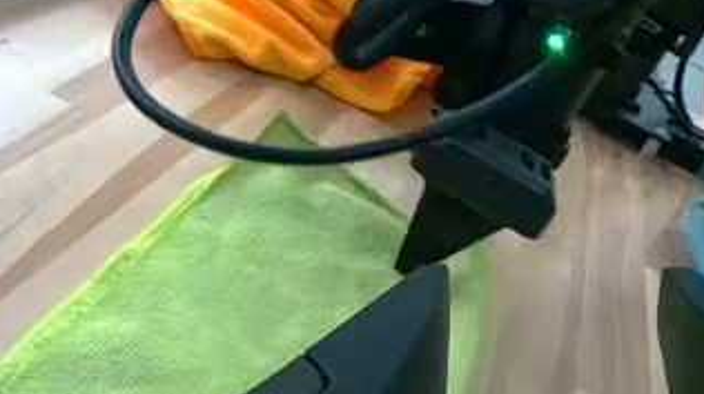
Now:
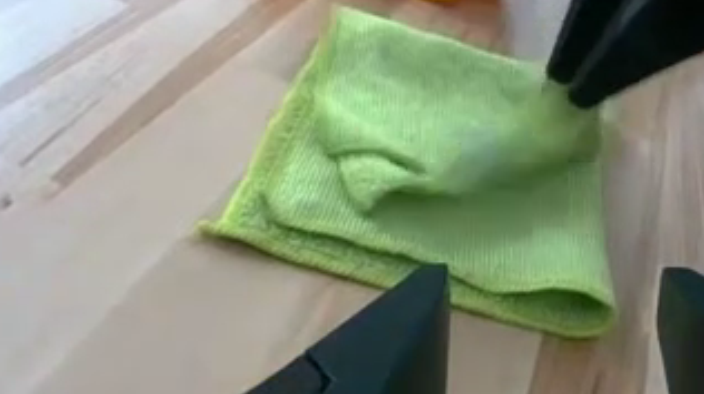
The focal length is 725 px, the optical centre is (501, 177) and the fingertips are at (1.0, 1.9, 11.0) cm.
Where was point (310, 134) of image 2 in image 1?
[250, 246]
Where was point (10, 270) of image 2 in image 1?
out of view
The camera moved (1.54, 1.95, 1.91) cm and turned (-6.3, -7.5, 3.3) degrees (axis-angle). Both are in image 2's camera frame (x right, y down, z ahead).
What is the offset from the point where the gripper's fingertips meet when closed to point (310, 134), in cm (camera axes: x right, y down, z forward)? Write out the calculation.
In image 1: (250, 246)
Lens distortion: small
Without the rotation = (250, 246) rotated by (6.3, 7.5, -3.3) degrees = (355, 176)
Parallax in x = 355 − 310 = 45 px
Pixels from centre = 355 − 501 = -146 px
Depth = (focal length × move right − pixels from centre × move ahead) / parallax = (725 × 1.54 − (-146) × 1.91) / 45 = (1116.5 − (-278.86)) / 45 = 1395.36 / 45 = 31.0 cm
Right of the camera = (x − centre x) × depth / focal length = (310 − 501) × 31.0 / 725 = -8.2 cm
Down from the camera = (y − centre y) × depth / focal length = (134 − 177) × 31.0 / 725 = -1.8 cm
Offset = (right, down, depth) − fingertips = (-8.2, -1.8, 31.0) − (1.0, 1.9, 11.0) = (-9.2, -3.7, 20.0) cm
Between the fingers? no
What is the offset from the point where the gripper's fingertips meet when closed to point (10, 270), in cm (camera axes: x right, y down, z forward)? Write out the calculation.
In image 1: out of view, so can't triangulate
Depth ≈ 22.4 cm
Right of the camera ≈ -15.4 cm
Down from the camera ≈ 2.9 cm
Offset = (right, down, depth) − fingertips = (-15.4, 2.9, 22.4) − (1.0, 1.9, 11.0) = (-16.4, 1.0, 11.4) cm
Between the fingers? no
